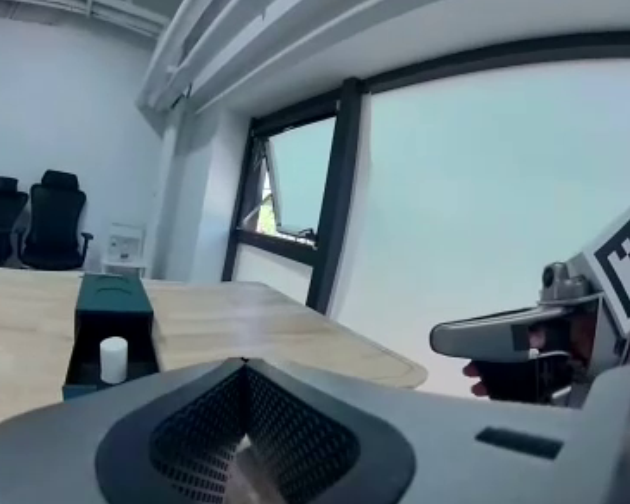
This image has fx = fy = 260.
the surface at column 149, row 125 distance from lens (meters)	2.162
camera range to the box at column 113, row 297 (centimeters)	43.4
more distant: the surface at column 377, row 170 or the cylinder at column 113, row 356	surface at column 377, row 170
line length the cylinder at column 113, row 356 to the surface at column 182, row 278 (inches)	70.8
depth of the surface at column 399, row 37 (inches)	33.3
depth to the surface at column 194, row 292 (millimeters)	812
